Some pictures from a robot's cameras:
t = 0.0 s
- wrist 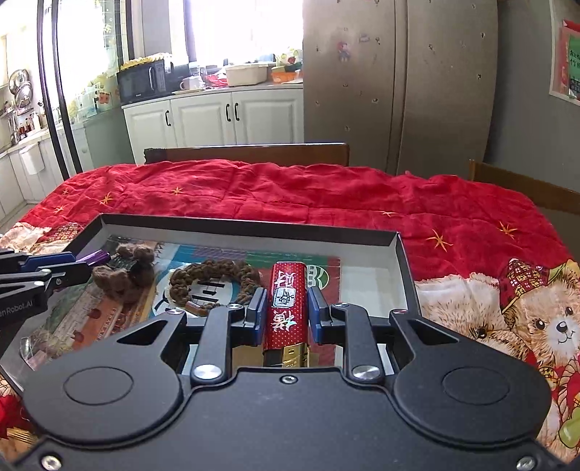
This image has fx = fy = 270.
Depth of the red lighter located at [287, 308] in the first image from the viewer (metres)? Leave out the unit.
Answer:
0.13
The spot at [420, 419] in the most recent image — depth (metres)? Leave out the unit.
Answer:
0.04
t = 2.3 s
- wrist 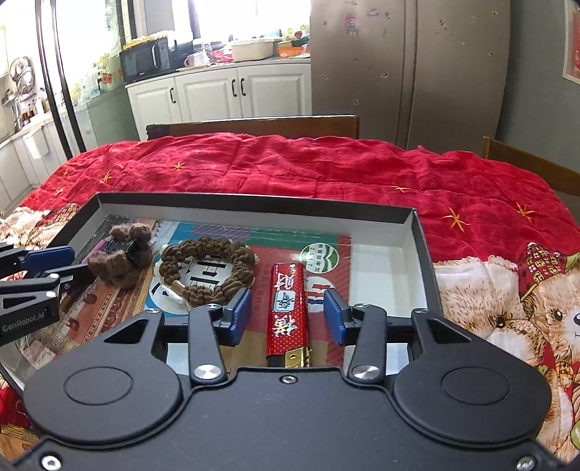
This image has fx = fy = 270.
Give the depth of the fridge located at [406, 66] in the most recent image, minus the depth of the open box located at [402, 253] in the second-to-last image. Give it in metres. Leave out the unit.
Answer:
0.70
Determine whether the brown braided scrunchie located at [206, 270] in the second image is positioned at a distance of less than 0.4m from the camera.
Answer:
Yep
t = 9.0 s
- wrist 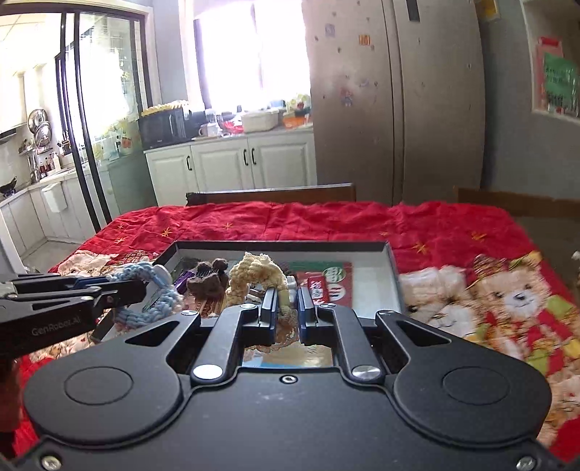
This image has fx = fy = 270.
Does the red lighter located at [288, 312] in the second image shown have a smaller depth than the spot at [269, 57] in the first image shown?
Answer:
Yep
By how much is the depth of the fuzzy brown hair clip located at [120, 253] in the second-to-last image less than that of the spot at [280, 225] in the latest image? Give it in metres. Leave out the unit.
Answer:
0.32
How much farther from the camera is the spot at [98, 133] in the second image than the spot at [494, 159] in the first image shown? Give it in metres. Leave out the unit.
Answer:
0.55
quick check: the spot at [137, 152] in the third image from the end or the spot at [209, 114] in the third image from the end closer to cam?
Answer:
spot at [209, 114] in the third image from the end
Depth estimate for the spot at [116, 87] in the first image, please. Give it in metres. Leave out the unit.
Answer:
1.58
